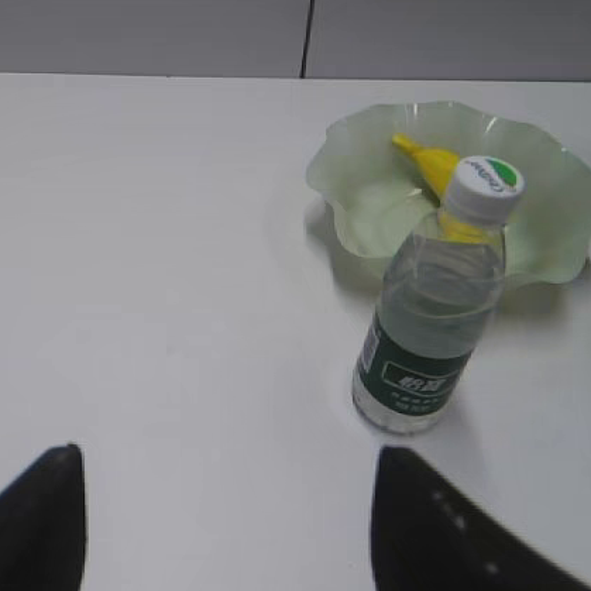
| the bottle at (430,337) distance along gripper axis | 22.1 cm |
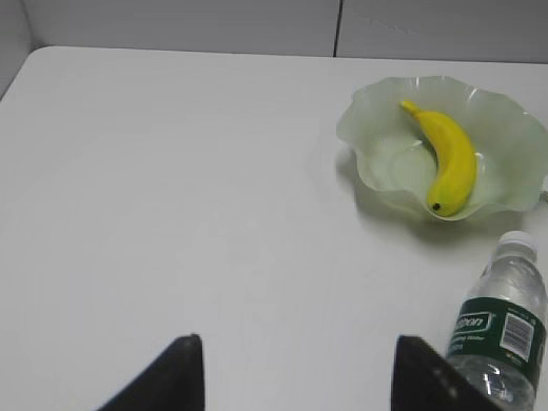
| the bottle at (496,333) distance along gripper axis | 20.7 cm |
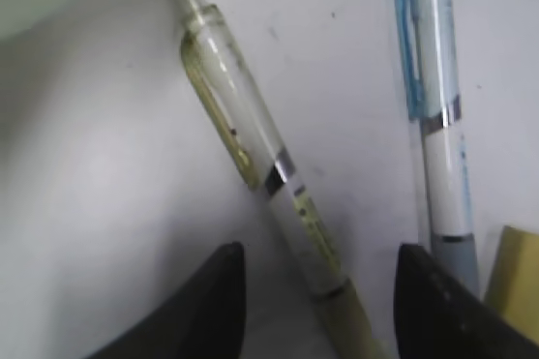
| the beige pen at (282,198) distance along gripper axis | 2.4 cm |
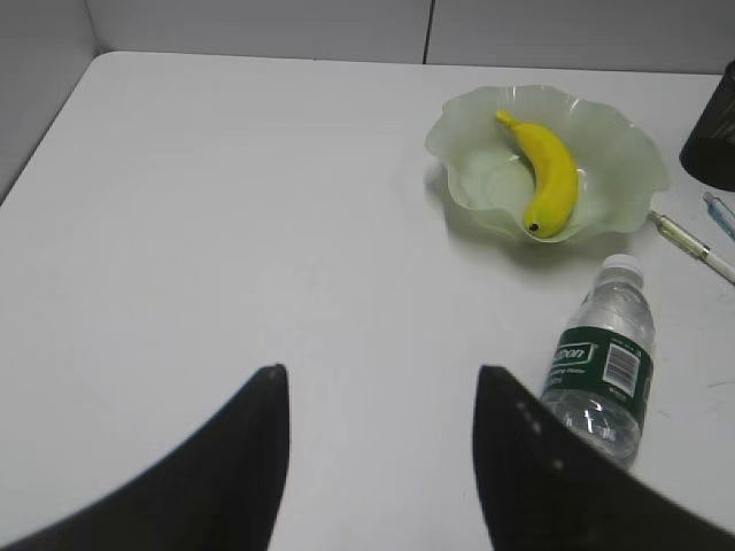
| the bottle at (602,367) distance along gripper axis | 20.5 cm |
